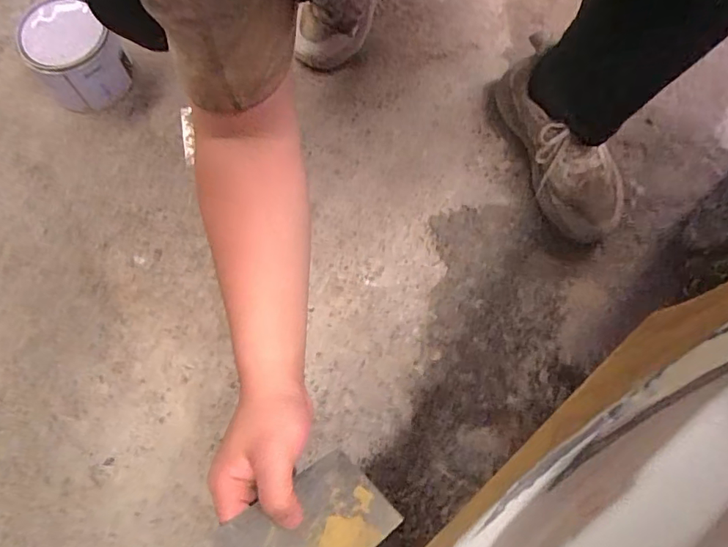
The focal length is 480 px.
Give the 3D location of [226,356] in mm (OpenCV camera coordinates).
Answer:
(-188, 113, 632)

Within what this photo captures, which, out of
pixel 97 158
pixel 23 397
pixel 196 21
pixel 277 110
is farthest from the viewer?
pixel 97 158

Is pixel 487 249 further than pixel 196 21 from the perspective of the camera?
Yes

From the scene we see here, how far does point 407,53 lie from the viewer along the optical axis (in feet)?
2.606

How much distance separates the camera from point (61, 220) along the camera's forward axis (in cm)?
67.3

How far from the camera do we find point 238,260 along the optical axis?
15.65 inches

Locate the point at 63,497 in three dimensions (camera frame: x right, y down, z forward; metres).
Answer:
(-0.388, 0.289, 0.580)

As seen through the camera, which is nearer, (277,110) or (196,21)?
(196,21)

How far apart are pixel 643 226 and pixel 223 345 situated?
621mm

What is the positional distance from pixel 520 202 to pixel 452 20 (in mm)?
341

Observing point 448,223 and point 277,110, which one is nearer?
point 277,110

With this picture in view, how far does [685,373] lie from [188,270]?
573 mm

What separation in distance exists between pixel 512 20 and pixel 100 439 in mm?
887

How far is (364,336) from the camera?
647mm

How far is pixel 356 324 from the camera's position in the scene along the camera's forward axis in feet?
2.131

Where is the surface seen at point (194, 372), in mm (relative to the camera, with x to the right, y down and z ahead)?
(-229, 134, 624)

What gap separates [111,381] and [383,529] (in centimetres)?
43.8

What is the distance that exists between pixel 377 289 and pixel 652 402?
1.312 ft

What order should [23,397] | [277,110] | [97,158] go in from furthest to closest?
[97,158] > [23,397] > [277,110]

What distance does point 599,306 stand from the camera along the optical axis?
0.681m

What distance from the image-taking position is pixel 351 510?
13.87 inches

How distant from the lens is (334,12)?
2.390ft

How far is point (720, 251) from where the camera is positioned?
0.478 meters
